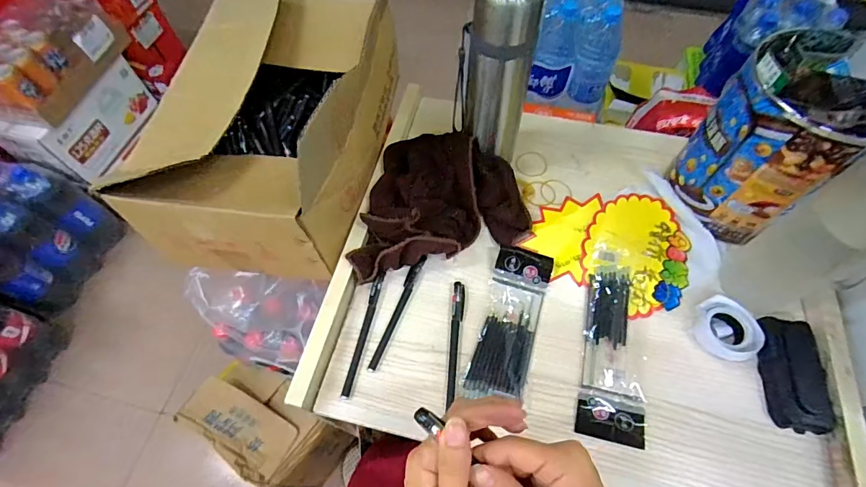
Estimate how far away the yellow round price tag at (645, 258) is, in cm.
49.9
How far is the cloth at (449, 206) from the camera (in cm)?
49.5
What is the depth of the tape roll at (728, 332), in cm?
44.9
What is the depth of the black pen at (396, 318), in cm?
47.3
